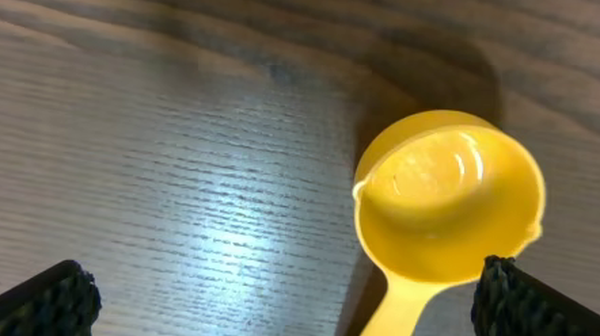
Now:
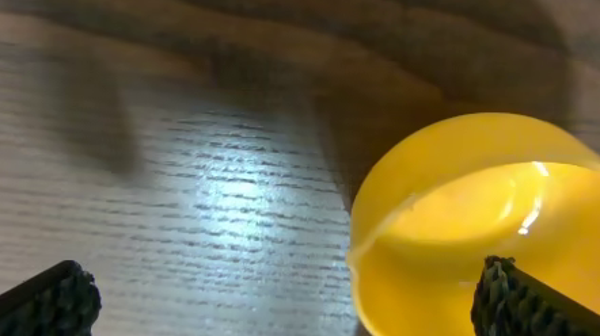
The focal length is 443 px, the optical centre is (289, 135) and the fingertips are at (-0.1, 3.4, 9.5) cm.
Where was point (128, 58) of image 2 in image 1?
[220, 64]
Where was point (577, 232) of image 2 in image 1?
[502, 197]
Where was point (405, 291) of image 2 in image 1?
[389, 237]
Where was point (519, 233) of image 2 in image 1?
[468, 199]
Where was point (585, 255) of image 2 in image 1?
[506, 211]
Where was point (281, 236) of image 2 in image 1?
[304, 196]
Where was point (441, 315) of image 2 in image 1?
[414, 254]
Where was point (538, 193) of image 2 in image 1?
[479, 171]
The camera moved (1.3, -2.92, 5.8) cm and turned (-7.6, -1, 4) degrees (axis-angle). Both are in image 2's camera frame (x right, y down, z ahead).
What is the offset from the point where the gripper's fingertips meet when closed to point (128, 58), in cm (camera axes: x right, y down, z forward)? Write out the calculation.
Match in image 1: (220, 64)
Lens distortion: small
Without the rotation = (220, 64) rotated by (7.6, 1, -4) degrees = (219, 7)
Disparity in x = 219 − 128 = 91 px
Pixels from centre = 219 − 289 = -70 px
Depth = (focal length × move right − pixels from centre × move ahead) / disparity = (443 × 1.3 − (-70) × 5.8) / 91 = (575.9 − (-406)) / 91 = 981.9 / 91 = 10.8 cm
Right of the camera = (x − centre x) × depth / focal length = (128 − 289) × 10.8 / 443 = -3.9 cm
Down from the camera = (y − centre y) × depth / focal length = (58 − 135) × 10.8 / 443 = -1.9 cm
Offset = (right, down, depth) − fingertips = (-3.9, -1.9, 10.8) − (-0.1, 3.4, 9.5) = (-3.8, -5.3, 1.3) cm
Between the fingers? no
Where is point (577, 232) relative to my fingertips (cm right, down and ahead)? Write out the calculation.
Match in image 1: (502, 197)
Lens distortion: small
Without the rotation = (502, 197) rotated by (7.6, 1, -4) degrees = (512, 123)
Disparity in y = 123 − 232 = -109 px
Pixels from centre = 123 − 135 = -12 px
Depth = (focal length × move down − pixels from centre × move ahead) / disparity = (443 × (-2.92) − (-12) × 5.8) / (-109) = (-1293.56 − (-69.6)) / (-109) = -1223.96 / (-109) = 11.2 cm
Right of the camera = (x − centre x) × depth / focal length = (577 − 289) × 11.2 / 443 = 7.3 cm
Down from the camera = (y − centre y) × depth / focal length = (232 − 135) × 11.2 / 443 = 2.5 cm
Offset = (right, down, depth) − fingertips = (7.3, 2.5, 11.2) − (-0.1, 3.4, 9.5) = (7.4, -0.9, 1.7) cm
Between the fingers? no
